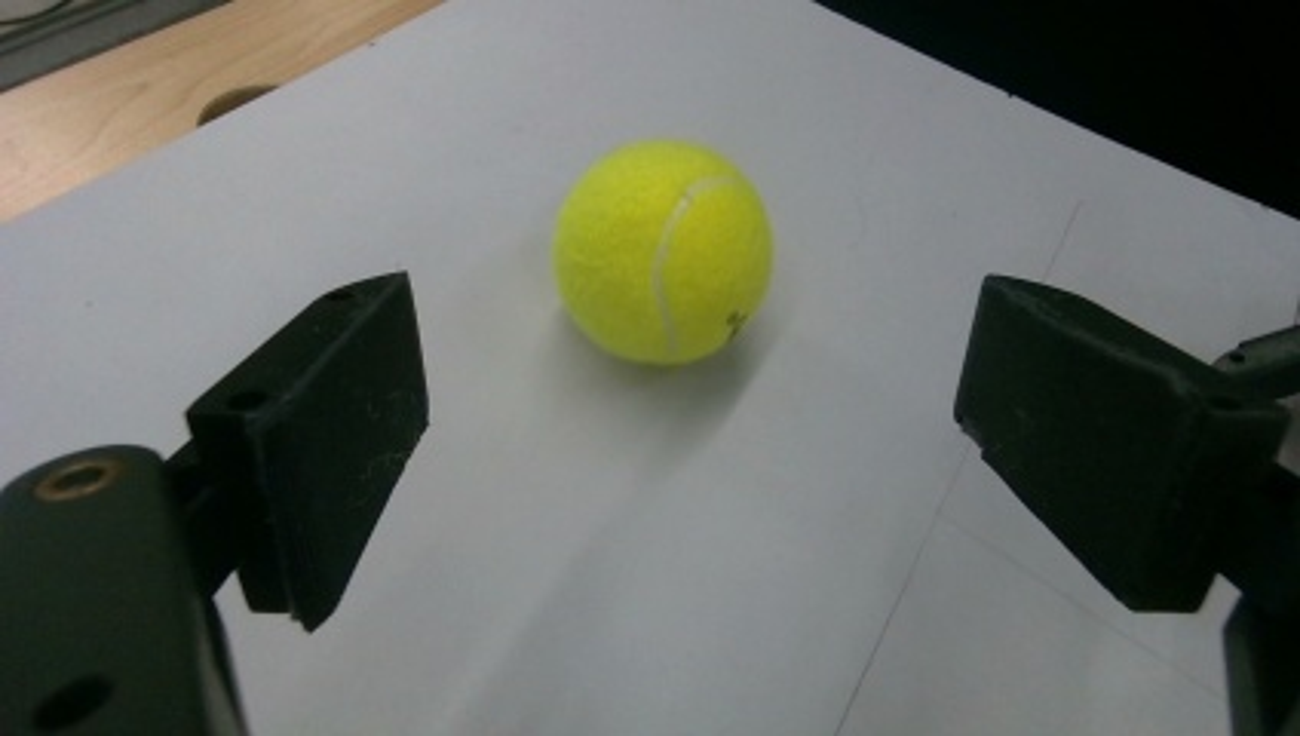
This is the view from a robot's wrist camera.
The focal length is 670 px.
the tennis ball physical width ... 62 mm.
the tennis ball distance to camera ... 175 mm.
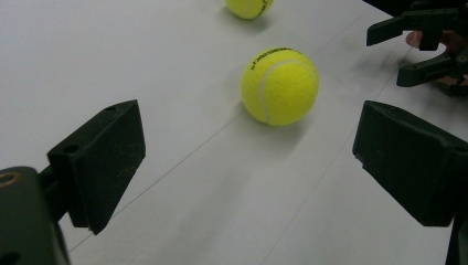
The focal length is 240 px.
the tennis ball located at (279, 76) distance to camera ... 179 mm.
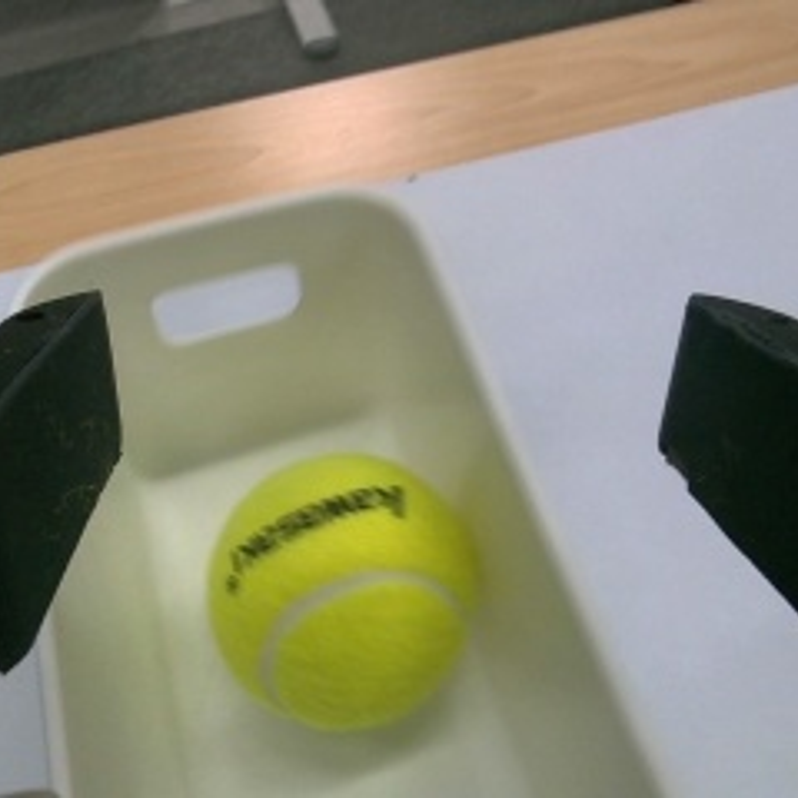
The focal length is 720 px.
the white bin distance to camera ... 217 mm.
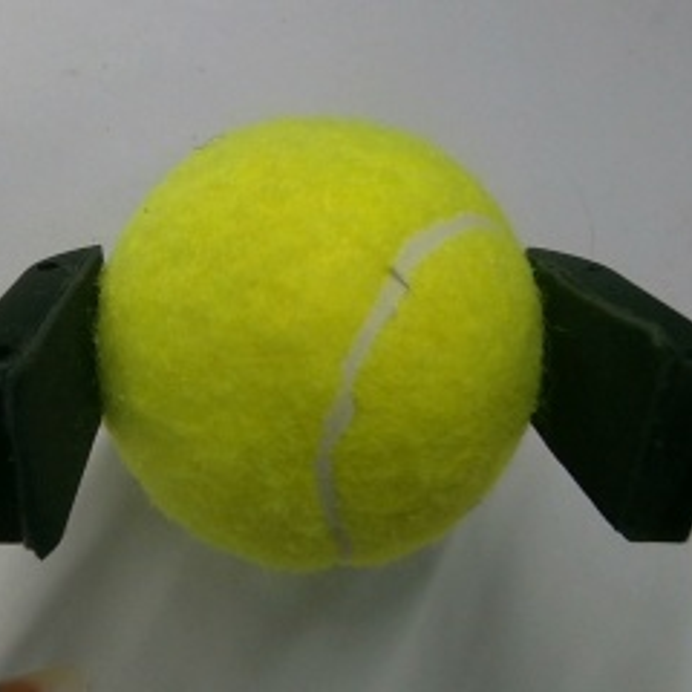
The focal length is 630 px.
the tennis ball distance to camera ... 62 mm.
